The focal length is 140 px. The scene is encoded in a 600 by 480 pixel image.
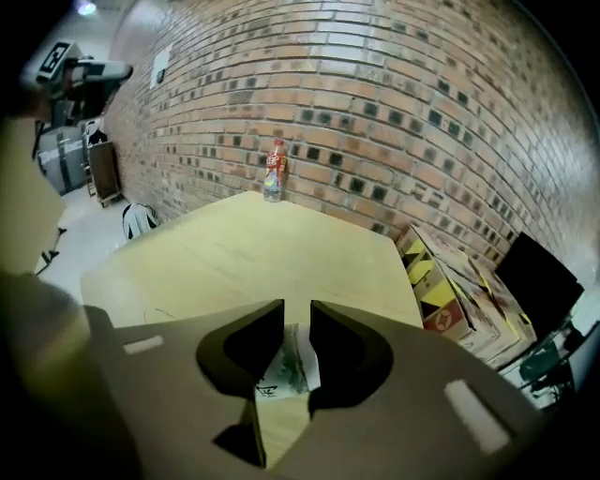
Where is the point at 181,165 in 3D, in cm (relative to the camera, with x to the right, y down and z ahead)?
(-67.2, -39.6, 61.5)

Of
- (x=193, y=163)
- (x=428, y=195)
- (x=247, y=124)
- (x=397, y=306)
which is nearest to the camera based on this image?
(x=397, y=306)

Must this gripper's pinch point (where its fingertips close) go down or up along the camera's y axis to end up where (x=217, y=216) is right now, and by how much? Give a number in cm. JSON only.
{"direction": "up", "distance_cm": 10.2}

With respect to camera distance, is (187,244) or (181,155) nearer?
(187,244)

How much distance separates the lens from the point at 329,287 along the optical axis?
22.4 cm

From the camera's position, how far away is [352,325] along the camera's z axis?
0.210 ft

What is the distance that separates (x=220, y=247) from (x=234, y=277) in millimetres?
78

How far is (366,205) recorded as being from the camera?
0.43m

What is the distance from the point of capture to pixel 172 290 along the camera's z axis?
0.15 meters

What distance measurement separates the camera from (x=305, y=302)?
19.2cm

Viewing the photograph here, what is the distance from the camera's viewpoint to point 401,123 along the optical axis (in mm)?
280

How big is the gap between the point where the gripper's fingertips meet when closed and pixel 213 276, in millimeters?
150

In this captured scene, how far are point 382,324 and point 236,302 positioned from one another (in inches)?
6.72

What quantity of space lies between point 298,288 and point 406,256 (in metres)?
0.33

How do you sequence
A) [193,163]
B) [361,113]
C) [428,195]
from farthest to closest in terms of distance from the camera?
1. [193,163]
2. [428,195]
3. [361,113]

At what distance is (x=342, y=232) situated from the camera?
39.7 cm

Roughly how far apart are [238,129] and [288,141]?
0.708 ft

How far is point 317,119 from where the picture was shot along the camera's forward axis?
354 mm

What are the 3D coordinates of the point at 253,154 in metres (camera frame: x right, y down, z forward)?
(-0.171, -0.301, 0.471)

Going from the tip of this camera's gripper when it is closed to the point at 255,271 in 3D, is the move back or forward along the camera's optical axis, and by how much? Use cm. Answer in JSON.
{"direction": "forward", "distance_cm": 11.3}

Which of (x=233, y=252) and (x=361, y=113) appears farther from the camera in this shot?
(x=361, y=113)

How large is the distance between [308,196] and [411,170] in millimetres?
337

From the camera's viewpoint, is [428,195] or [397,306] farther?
[428,195]

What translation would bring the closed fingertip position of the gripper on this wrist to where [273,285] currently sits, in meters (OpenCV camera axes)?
(-0.033, 0.024, 0.099)

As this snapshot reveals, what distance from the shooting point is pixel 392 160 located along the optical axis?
0.34 metres

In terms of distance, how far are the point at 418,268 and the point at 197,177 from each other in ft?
3.16

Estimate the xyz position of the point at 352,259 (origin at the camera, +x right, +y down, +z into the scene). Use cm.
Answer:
(11.7, 5.4, 30.1)
